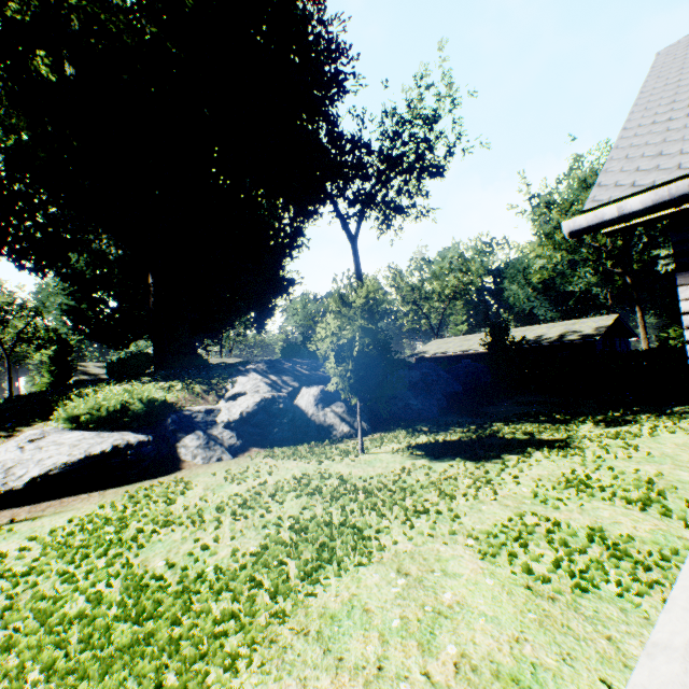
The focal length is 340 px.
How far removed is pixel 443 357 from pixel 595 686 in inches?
1612

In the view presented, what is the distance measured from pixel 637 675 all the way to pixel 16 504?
10.3 meters

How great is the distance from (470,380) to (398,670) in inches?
861

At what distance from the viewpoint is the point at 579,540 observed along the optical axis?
4.12 metres

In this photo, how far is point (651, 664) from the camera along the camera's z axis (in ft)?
5.03

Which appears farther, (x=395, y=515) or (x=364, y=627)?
(x=395, y=515)

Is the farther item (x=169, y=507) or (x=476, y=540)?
(x=169, y=507)

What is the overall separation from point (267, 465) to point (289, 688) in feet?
22.2

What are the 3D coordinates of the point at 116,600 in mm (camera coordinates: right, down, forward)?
(-2420, 2718, 3662)

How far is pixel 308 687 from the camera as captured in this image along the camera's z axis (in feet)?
8.03

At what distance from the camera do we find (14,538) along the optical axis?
5.56m

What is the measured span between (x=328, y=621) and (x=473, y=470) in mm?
5084

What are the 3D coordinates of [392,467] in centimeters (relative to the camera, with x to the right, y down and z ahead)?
(111, 286, 800)

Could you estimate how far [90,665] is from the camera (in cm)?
282

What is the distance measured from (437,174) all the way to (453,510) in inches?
877

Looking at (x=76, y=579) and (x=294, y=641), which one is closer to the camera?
(x=294, y=641)

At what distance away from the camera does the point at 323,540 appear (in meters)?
4.61

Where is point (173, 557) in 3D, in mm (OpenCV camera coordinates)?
(-2279, 2840, 4602)

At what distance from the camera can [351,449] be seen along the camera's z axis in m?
10.2

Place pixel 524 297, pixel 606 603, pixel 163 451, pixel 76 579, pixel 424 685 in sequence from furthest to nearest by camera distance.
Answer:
pixel 524 297 → pixel 163 451 → pixel 76 579 → pixel 606 603 → pixel 424 685

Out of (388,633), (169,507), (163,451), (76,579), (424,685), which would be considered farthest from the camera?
(163,451)

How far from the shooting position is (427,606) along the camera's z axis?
3.13 meters

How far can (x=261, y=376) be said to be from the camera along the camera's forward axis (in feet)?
43.4
